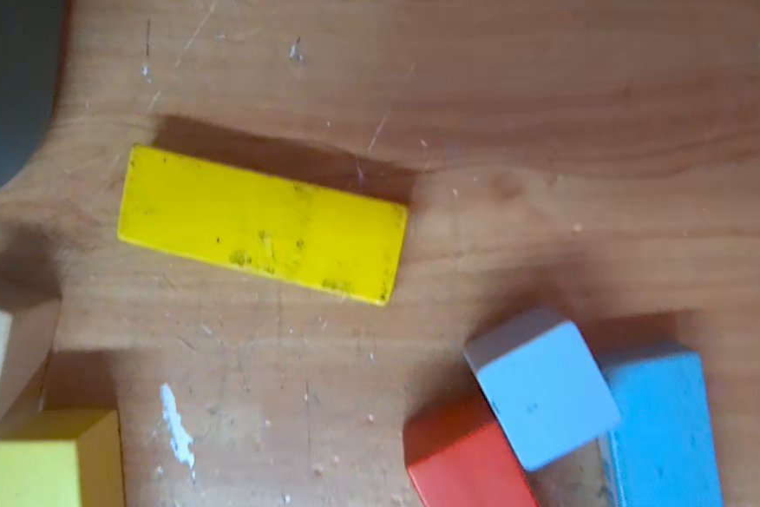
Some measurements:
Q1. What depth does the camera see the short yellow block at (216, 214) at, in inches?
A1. Approximately 7.3 inches.

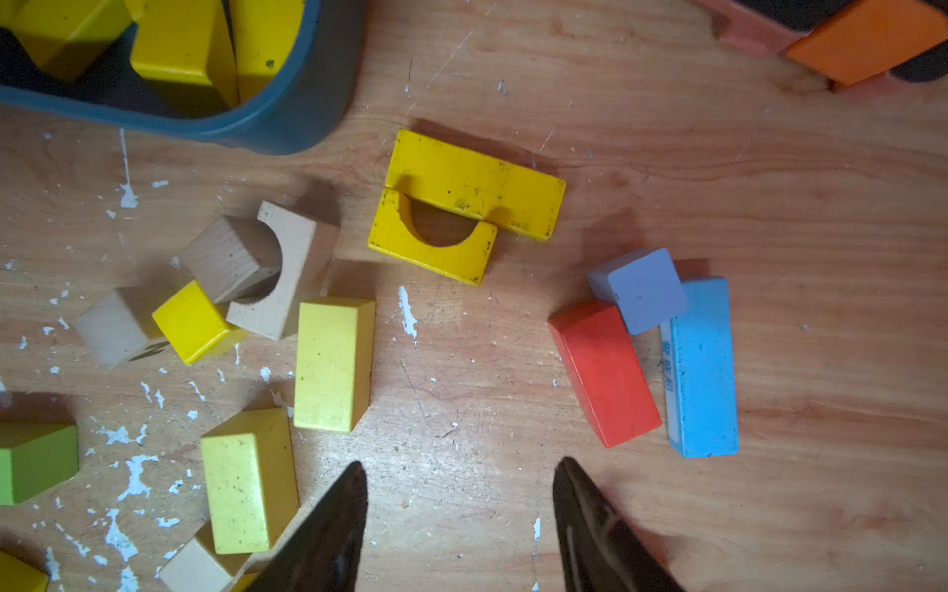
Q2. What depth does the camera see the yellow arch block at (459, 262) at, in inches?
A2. Approximately 6.3 inches.

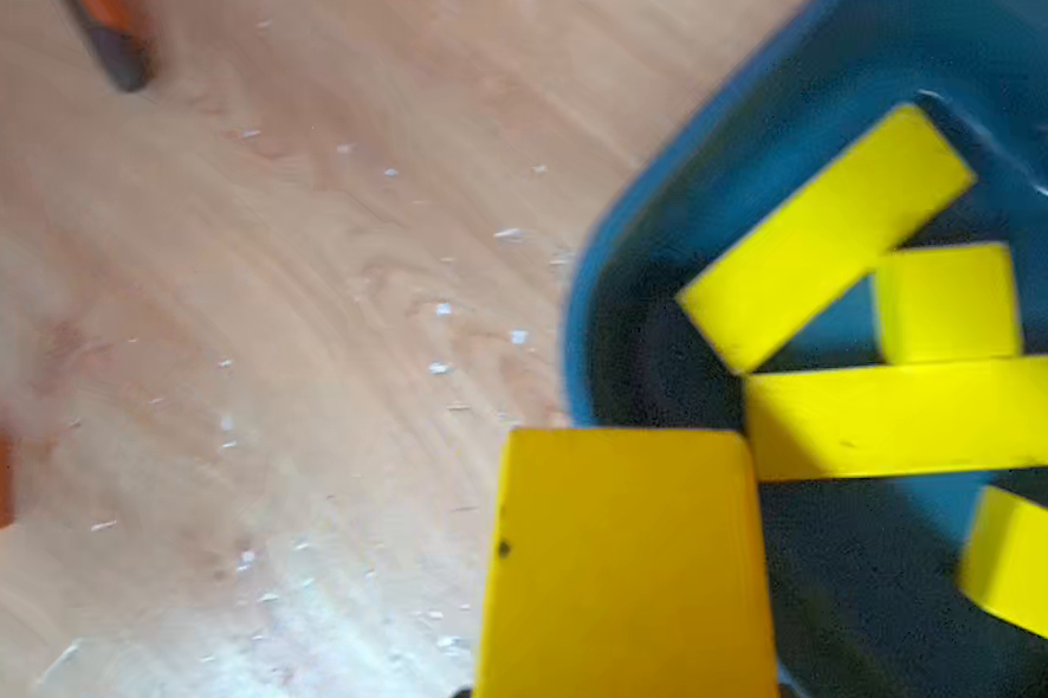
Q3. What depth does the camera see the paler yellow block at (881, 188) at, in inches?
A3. Approximately 9.4 inches.

